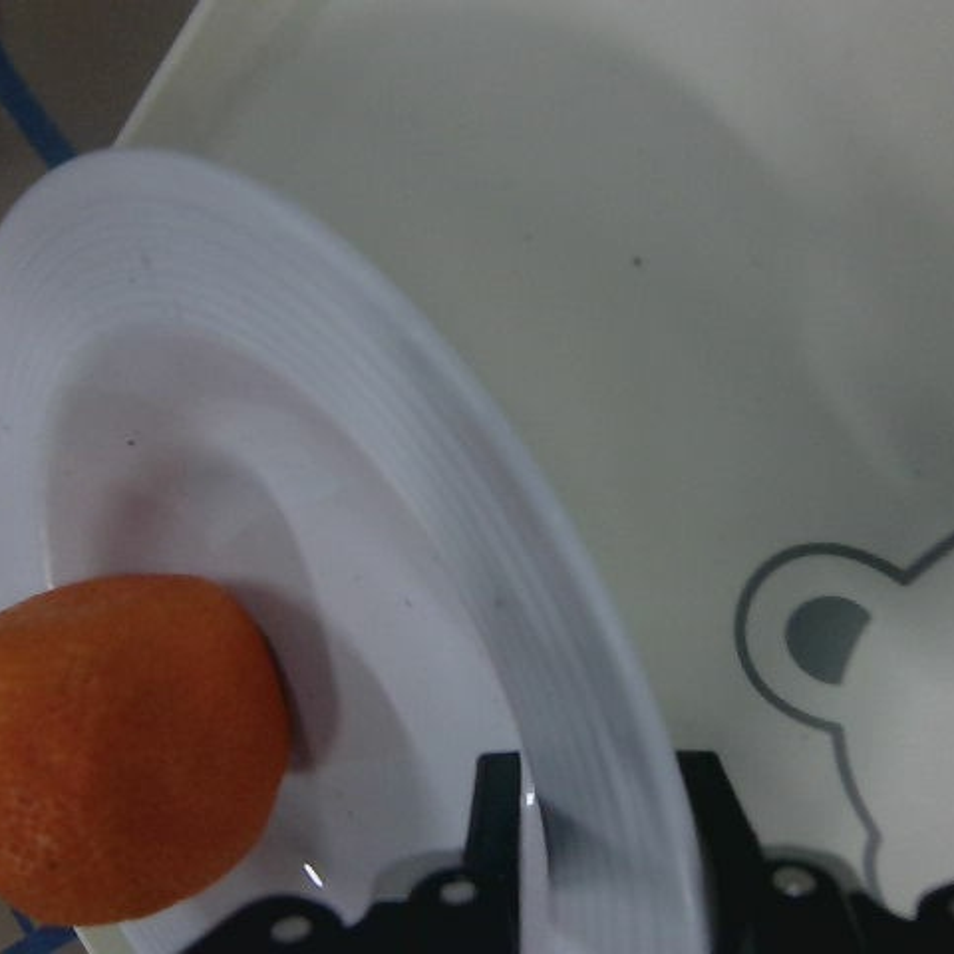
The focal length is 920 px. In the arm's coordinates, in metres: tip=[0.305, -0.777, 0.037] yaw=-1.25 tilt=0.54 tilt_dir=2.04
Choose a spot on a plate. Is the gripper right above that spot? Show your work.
Plate: at (201, 392)
Going straight down, the gripper lands at: (594, 809)
Error right in the picture ≈ -0.089 m
Error up in the picture ≈ 0.069 m
Picture right, in the arm's axes = (cos(yaw), sin(yaw)) = (cos(-1.25), sin(-1.25)) = (0.315, -0.949)
Picture up, in the arm's axes = (-sin(yaw), cos(yaw)) = (0.949, 0.315)
Move = error right × picture right + error up × picture up = -0.089 × (0.315, -0.949) + 0.069 × (0.949, 0.315) = (0.037, 0.106) m
New position = tip + move = (0.305, -0.777) + (0.037, 0.106) = (0.342, -0.671) m
Length of the move = √(0.037² + 0.106²) = 0.112 m
Lined up (within 0.02 m)? 0.112 ≥ 0.02, so no
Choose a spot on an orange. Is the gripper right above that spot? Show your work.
Orange: at (110, 734)
Going straight down, the gripper lands at: (594, 809)
Error right in the picture ≈ -0.091 m
Error up in the picture ≈ 0.005 m
Picture right, in the arm's axes = (cos(yaw), sin(yaw)) = (cos(-1.25), sin(-1.25)) = (0.315, -0.949)
Picture up, in the arm's axes = (-sin(yaw), cos(yaw)) = (0.949, 0.315)
Move = error right × picture right + error up × picture up = -0.091 × (0.315, -0.949) + 0.005 × (0.949, 0.315) = (-0.024, 0.088) m
New position = tip + move = (0.305, -0.777) + (-0.024, 0.088) = (0.281, -0.689) m
Length of the move = √((-0.024)² + 0.088²) = 0.091 m
Lined up (within 0.02 m)? 0.091 ≥ 0.02, so no
